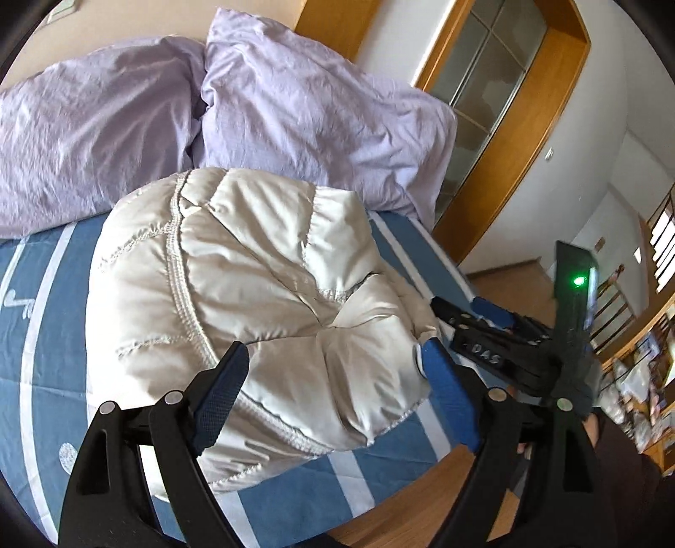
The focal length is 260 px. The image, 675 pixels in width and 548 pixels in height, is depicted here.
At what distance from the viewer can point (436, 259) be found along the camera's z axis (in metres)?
0.56

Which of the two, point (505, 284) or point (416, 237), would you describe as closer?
point (416, 237)

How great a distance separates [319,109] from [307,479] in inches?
20.77

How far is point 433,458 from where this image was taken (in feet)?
0.83

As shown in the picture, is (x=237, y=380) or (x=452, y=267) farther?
(x=452, y=267)

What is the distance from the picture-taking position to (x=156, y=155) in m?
0.33

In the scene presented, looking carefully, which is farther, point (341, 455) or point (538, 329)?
point (341, 455)

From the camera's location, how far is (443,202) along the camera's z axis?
157.4 centimetres

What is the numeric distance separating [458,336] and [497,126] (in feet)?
5.26

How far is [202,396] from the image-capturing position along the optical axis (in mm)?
70

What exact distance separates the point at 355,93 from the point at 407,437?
57.8cm

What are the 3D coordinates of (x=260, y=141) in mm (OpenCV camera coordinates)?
(-129, -225, 385)

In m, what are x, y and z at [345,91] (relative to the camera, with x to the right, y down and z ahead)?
(0.016, -0.345, 0.402)

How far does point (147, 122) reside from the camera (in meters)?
0.29

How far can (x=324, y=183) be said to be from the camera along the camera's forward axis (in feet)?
1.56

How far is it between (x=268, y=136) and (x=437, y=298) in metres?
0.37

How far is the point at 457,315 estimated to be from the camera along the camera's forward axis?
19.5cm
